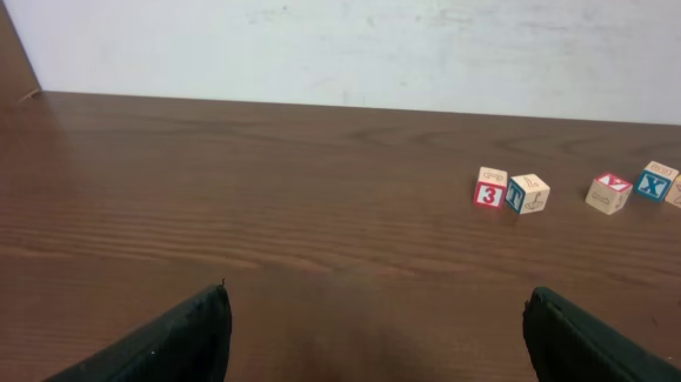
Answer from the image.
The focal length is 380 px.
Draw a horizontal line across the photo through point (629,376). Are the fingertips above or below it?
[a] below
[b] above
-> [b] above
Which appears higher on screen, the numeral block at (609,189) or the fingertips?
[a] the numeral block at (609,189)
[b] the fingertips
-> [a] the numeral block at (609,189)
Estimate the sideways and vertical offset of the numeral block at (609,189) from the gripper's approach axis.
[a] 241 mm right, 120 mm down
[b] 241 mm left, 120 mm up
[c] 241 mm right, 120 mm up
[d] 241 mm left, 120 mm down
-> [a] 241 mm right, 120 mm down
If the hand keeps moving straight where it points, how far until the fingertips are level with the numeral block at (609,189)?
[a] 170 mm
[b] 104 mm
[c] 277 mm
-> [c] 277 mm
